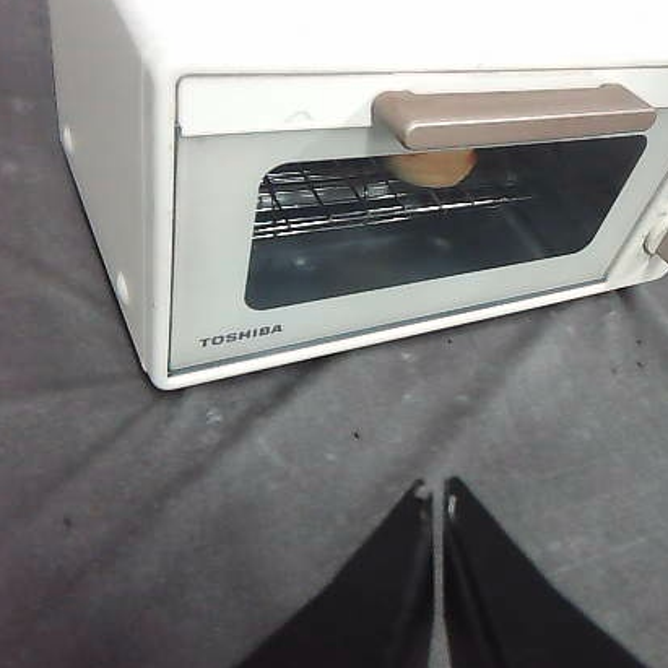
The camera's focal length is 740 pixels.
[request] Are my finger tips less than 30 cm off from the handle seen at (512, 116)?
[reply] Yes.
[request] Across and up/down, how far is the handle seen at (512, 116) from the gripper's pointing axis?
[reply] Right by 2.9 cm; up by 4.6 cm.
